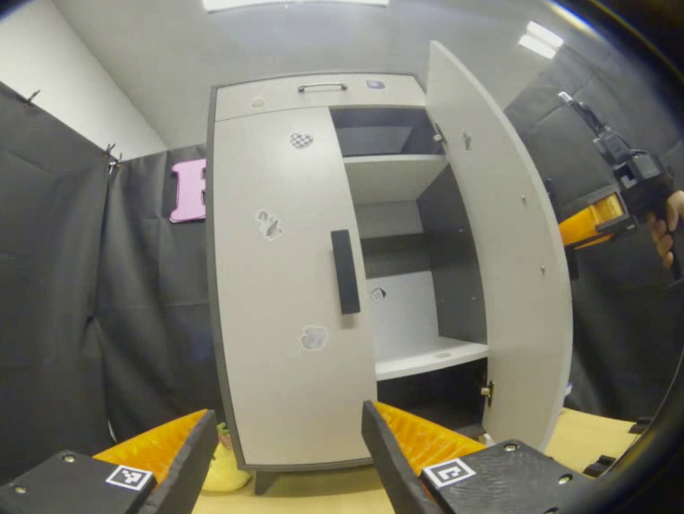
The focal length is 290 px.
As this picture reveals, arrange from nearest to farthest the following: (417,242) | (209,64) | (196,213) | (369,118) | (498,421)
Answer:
(498,421), (369,118), (417,242), (196,213), (209,64)

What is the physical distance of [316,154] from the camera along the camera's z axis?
55.5 cm

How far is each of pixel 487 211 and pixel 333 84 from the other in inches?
19.56

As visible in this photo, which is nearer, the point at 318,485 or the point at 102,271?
the point at 318,485

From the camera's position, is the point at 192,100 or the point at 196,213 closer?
the point at 196,213

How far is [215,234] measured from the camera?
50.3 centimetres

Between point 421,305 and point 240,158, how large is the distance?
0.665m

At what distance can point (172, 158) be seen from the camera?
116.9cm

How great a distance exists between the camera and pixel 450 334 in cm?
73.2

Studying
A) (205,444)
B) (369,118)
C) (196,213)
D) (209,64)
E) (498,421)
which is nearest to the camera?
(205,444)

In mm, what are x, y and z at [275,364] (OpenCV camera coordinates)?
(-111, 217, 463)

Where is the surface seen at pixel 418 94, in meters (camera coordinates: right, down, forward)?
(0.225, -0.477, 0.622)

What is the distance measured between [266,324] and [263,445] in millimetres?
285

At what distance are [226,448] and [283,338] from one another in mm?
373

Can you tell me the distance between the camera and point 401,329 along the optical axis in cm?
81.0

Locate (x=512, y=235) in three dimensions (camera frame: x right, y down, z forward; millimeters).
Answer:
(298, -45, 431)

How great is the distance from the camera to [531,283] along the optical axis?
389 millimetres

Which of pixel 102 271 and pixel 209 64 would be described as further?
pixel 209 64

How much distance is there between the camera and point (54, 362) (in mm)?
530

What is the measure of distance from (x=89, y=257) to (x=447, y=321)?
1361 millimetres

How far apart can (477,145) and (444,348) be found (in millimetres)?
499

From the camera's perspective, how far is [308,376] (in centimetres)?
46.3

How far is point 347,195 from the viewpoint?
53.5 centimetres
